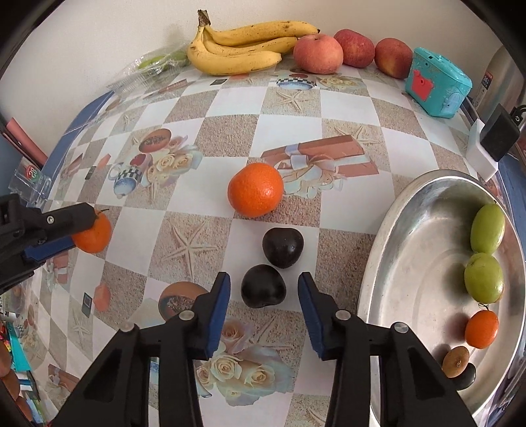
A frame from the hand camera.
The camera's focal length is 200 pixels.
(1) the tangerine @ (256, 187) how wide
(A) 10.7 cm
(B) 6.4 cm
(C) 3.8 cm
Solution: (C) 3.8 cm
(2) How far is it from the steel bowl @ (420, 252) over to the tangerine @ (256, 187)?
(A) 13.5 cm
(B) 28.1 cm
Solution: (A) 13.5 cm
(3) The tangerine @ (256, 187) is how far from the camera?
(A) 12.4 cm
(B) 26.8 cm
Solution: (A) 12.4 cm
